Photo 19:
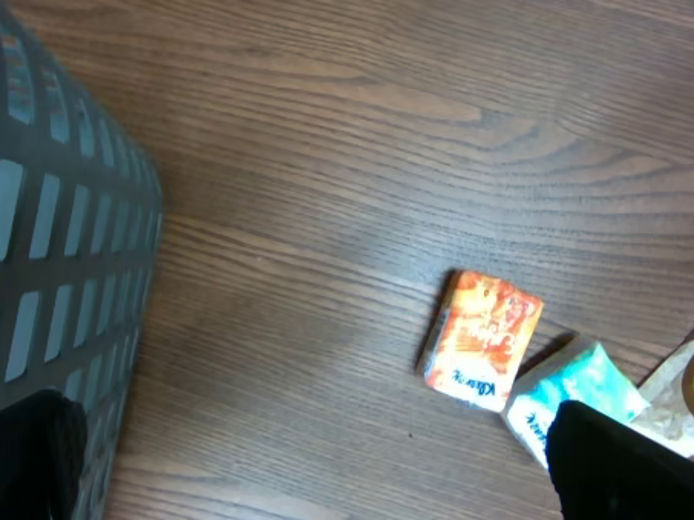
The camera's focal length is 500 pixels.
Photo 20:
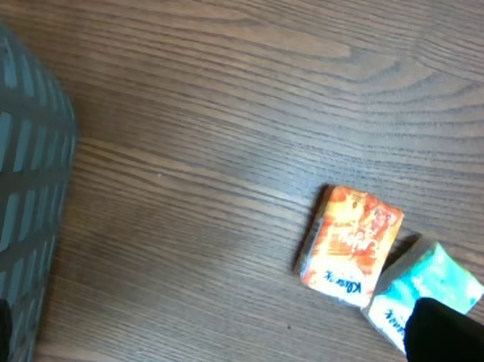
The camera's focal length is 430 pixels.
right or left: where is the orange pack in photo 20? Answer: right
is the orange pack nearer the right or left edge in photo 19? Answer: right
